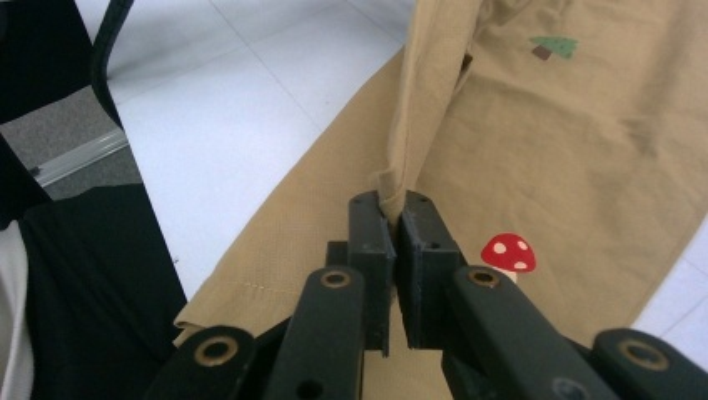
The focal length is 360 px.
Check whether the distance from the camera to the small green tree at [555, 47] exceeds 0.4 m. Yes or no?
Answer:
no
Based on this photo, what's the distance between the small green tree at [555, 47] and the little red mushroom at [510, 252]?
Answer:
roughly 0.156 m
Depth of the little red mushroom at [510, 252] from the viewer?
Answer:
roughly 0.172 m
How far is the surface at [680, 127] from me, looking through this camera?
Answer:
roughly 0.200 m
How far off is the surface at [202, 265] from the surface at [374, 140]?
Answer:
roughly 0.119 m
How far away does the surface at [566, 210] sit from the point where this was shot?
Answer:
roughly 0.181 m
